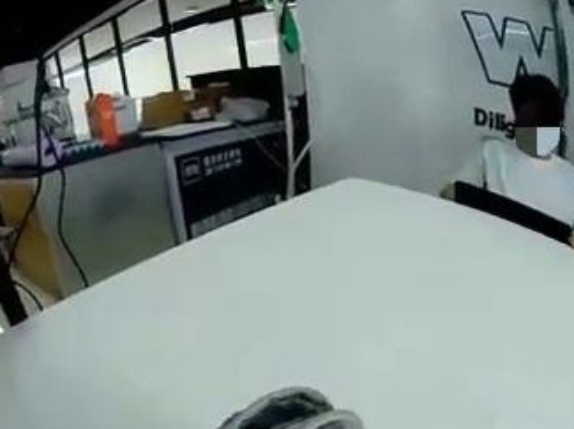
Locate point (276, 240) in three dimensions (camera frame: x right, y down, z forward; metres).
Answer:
(-0.015, 0.038, 0.535)

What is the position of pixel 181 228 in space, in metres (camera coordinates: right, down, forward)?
(-0.574, 0.072, 1.977)

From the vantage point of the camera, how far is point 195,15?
11.438 ft

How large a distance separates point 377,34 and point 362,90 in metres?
0.398

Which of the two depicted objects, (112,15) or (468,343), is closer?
(468,343)

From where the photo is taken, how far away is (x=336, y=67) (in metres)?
2.301

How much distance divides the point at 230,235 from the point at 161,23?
13.462ft

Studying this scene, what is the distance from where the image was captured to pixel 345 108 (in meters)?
2.349

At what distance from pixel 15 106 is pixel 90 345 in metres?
3.926

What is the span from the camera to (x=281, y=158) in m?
2.472

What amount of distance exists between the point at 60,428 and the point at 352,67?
2.411 metres

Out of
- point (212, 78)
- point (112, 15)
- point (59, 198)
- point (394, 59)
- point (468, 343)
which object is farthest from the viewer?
point (112, 15)

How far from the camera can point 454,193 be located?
87.9 centimetres

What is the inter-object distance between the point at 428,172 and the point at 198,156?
4.418 feet

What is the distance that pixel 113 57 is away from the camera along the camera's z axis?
14.241 feet

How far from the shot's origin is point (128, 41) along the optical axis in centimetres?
411.0

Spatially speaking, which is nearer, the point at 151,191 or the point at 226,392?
the point at 226,392

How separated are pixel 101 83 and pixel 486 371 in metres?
5.487

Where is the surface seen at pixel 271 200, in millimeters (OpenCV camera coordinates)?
(-101, -92, 2459)

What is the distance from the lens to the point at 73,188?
1.469 metres

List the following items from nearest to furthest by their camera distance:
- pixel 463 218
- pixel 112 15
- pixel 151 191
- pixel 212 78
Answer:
pixel 463 218 → pixel 151 191 → pixel 212 78 → pixel 112 15

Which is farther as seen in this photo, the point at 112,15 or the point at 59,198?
the point at 112,15

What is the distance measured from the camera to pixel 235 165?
2201mm
